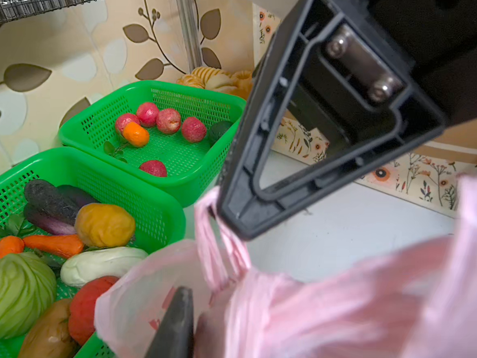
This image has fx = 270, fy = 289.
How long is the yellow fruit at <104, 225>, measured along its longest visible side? approx. 0.084 meters
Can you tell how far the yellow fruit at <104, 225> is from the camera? approx. 0.395 meters
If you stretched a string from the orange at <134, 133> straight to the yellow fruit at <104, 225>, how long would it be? approx. 0.260 meters
